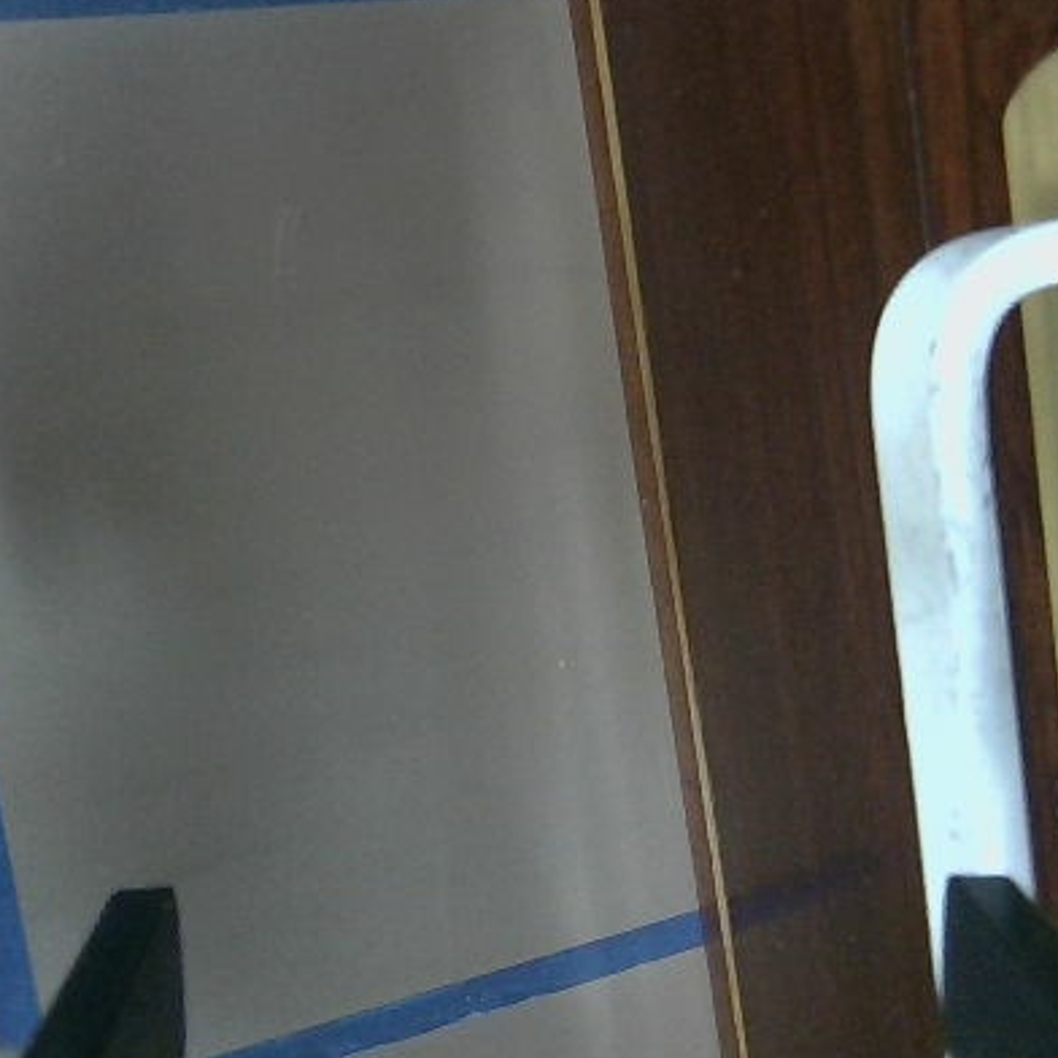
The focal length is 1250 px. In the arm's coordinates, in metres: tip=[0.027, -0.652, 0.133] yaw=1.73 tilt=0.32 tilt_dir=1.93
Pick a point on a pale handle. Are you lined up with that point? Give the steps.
Pale handle: at (945, 619)
Going straight down, the gripper lands at: (334, 685)
Error right in the picture ~ 0.043 m
Error up in the picture ~ 0.038 m
Picture right, in the arm's axes = (cos(yaw), sin(yaw)) = (cos(1.73), sin(1.73)) = (-0.159, 0.987)
Picture up, in the arm's axes = (-sin(yaw), cos(yaw)) = (-0.987, -0.159)
Move = error right * picture right + error up * picture up = 0.043 * (-0.159, 0.987) + 0.038 * (-0.987, -0.159) = (-0.044, 0.036) m
New position = tip + move = (0.027, -0.652) + (-0.044, 0.036) = (-0.017, -0.616) m
Distance to move = sqrt((-0.044)**2 + 0.036**2) = 0.057 m
Lined up (within 0.02 m)? 0.057 >= 0.02, so no
